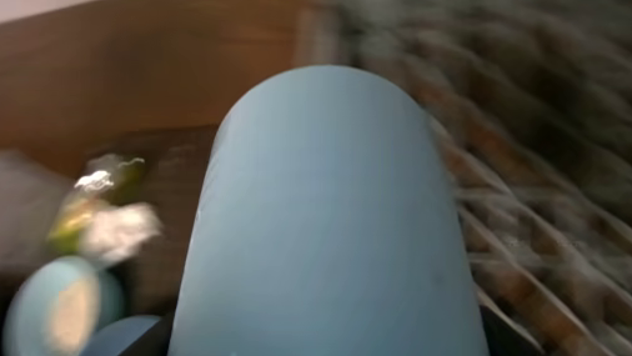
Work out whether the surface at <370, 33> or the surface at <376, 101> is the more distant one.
the surface at <370, 33>

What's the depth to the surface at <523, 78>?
36.4 centimeters

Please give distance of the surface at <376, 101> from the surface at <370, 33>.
37.3 centimeters

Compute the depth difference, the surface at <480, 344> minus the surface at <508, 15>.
-31.5 centimeters

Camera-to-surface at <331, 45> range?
37.3 centimeters

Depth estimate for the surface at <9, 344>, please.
49.3 centimeters

